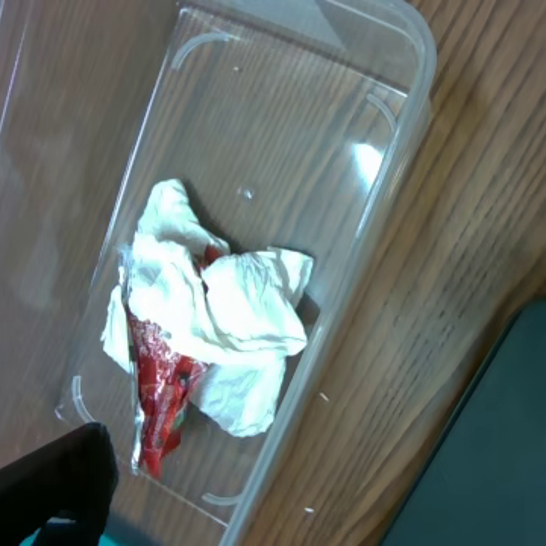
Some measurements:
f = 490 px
the white napkin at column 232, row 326 side relative to gripper (left/right): left
jaw tips to the white napkin forward along the tool axis: 15 cm
